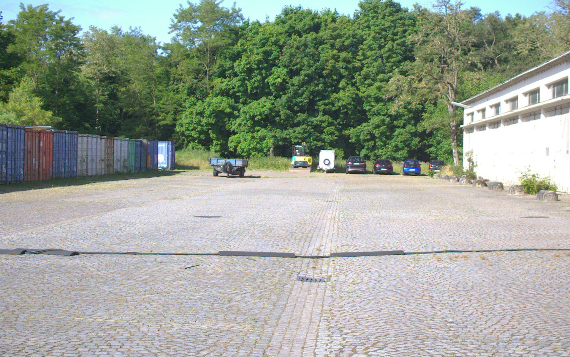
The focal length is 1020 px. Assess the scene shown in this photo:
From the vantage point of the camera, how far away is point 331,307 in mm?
11072

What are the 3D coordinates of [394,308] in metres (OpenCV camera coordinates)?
(1.18, 1.41, 10.81)

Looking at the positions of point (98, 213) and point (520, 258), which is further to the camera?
point (98, 213)

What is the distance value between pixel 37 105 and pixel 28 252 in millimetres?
54294

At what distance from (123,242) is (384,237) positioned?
211 inches

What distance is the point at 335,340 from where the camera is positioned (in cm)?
875

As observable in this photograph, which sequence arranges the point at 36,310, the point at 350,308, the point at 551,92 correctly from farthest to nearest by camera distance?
the point at 551,92
the point at 350,308
the point at 36,310

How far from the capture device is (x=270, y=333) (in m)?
9.11

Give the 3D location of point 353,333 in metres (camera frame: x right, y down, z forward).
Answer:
(0.63, 1.42, 9.16)

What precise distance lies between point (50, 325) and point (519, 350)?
4.12m

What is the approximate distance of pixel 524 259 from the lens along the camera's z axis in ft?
50.6

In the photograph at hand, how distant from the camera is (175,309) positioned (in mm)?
10246

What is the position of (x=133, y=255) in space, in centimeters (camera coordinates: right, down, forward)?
(-230, 122, 1560)

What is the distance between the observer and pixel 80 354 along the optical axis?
776 cm

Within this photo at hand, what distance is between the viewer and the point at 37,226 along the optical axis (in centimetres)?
2192

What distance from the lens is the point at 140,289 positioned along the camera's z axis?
11.8 meters

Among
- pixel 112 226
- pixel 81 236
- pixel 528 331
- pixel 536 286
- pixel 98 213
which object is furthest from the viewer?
pixel 98 213

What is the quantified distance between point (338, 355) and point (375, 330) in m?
1.24

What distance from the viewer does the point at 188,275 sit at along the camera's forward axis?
13312 millimetres

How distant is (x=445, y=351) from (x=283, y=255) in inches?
303

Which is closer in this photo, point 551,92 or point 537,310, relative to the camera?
point 537,310

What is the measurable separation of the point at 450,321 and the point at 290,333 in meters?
1.67

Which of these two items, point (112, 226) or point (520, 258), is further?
point (112, 226)
